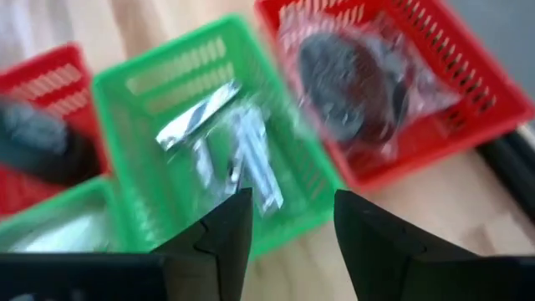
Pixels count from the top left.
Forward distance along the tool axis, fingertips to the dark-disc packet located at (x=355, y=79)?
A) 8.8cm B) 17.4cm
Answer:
A)
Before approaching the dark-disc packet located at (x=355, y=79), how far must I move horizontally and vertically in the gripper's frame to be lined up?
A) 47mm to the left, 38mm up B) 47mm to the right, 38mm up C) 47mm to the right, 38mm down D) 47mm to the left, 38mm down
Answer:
B)
